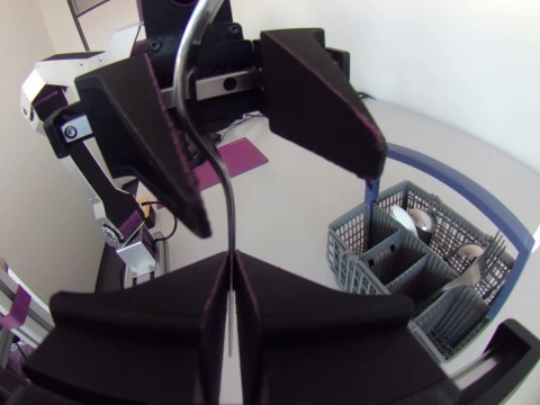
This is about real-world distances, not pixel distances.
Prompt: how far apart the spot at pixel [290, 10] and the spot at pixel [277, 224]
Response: 1236mm

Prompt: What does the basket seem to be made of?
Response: It seems to be made of plastic.

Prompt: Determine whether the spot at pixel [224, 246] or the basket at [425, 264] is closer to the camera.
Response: the basket at [425, 264]

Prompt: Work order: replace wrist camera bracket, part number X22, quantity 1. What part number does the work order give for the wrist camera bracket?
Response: The part number given is X22.

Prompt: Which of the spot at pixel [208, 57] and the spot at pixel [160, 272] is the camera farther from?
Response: the spot at pixel [160, 272]

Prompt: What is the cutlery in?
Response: The cutlery is in the basket on the table.

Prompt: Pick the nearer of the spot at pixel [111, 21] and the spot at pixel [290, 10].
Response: the spot at pixel [290, 10]

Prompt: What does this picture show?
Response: A view from a gripper shows black jaws around a thin metal object above a pale table, with a grey cutlery basket on the right and a white and black robot arm on the left.

